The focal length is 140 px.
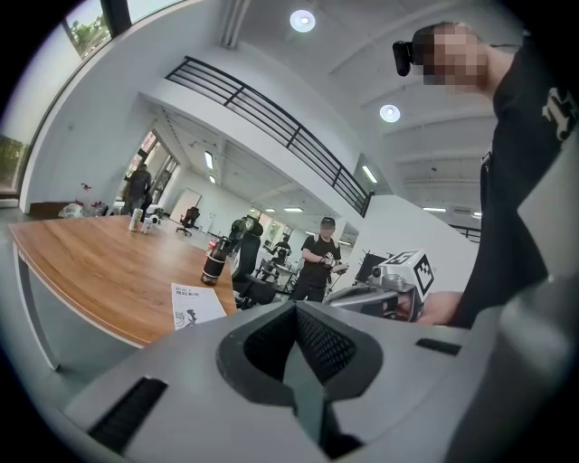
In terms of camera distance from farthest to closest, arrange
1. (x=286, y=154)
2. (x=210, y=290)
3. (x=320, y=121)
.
1. (x=320, y=121)
2. (x=286, y=154)
3. (x=210, y=290)

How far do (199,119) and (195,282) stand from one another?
2.737 meters

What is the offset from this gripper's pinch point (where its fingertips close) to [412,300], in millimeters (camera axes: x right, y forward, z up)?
(170, 40, -47)

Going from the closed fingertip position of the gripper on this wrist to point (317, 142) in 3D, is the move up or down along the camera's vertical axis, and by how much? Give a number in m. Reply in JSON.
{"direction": "up", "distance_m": 2.310}

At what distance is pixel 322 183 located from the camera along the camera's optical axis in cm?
307.6

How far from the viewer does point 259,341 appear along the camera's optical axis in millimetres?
63

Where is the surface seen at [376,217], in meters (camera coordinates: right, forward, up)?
(2.504, 3.669, 0.459)

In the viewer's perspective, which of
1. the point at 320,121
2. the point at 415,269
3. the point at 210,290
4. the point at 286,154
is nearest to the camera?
the point at 415,269

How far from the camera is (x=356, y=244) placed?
380.7 centimetres

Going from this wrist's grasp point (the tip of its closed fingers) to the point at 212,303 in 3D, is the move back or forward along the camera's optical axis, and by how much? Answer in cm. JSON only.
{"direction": "forward", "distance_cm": 36.3}

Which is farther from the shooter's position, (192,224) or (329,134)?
(192,224)

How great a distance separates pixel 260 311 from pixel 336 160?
4037 millimetres

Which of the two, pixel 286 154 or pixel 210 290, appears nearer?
pixel 210 290

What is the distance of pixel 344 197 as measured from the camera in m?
3.506

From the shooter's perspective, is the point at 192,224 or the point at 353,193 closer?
the point at 353,193

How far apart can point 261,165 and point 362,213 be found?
338.0cm

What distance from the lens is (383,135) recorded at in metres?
3.406

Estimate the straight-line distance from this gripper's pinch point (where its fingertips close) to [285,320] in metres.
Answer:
0.026

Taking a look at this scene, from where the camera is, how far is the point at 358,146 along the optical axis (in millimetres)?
3782

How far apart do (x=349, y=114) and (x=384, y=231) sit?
3.516m

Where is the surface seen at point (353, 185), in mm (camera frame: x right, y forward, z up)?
(1856, 3849, 1444)

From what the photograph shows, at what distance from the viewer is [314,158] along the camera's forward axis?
310.4 centimetres

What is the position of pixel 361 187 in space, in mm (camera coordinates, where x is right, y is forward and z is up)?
(2218, 4006, 1463)

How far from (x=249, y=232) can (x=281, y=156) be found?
69.27 inches

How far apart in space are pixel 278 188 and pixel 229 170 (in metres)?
2.051

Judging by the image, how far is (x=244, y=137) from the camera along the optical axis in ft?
6.928

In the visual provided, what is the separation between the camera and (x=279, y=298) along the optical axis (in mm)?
2829
